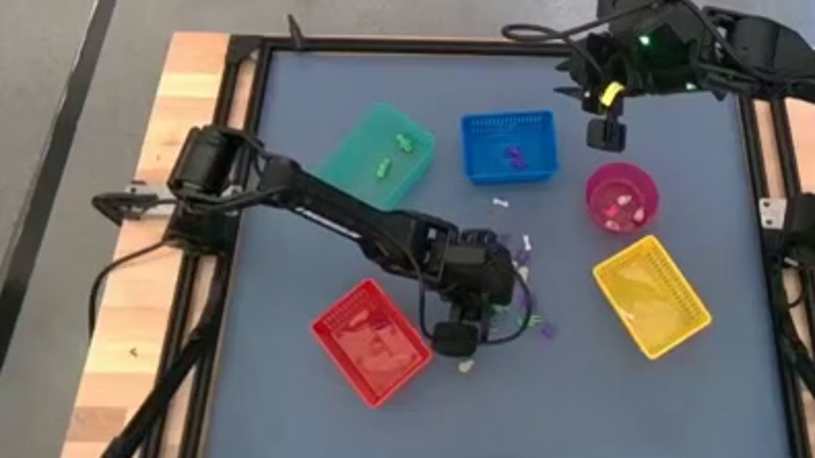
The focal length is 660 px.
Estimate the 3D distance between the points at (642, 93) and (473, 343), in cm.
41.6
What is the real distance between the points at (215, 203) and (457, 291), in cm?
34.5
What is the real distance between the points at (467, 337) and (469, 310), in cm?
4.3
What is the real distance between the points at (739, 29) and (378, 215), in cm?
44.8
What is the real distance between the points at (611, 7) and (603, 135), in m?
0.149
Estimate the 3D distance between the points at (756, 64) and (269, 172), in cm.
50.6
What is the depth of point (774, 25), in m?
0.643
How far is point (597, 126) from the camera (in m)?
0.745
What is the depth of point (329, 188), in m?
0.742
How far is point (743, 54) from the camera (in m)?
0.630
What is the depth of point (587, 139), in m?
0.751
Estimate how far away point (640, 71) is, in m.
0.714
